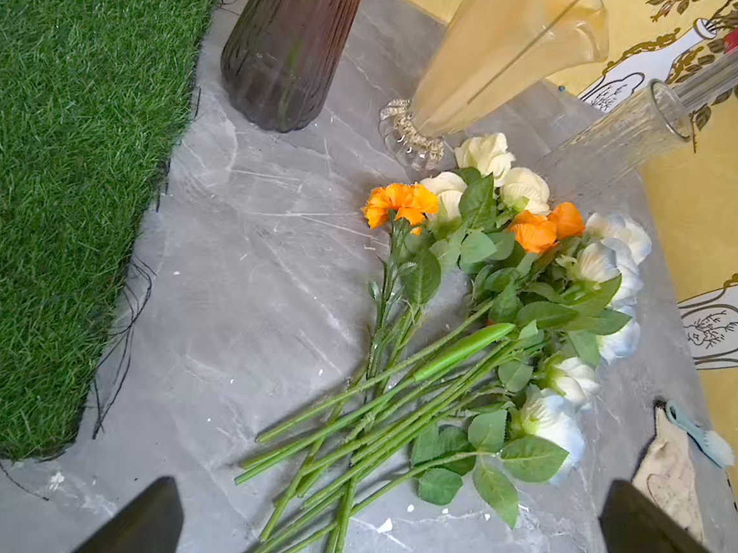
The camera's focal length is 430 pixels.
Which direction should a lid resting on the dark purple ribbed vase be shifted in the image to cover the orange flower at (401, 197) instead, left or right? Format: JSON
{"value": "right"}
If the robot pushed the orange flower at (401, 197) sideways toward the dark purple ribbed vase, would it push to the right or left, as seen by the camera? Format: JSON
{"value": "left"}
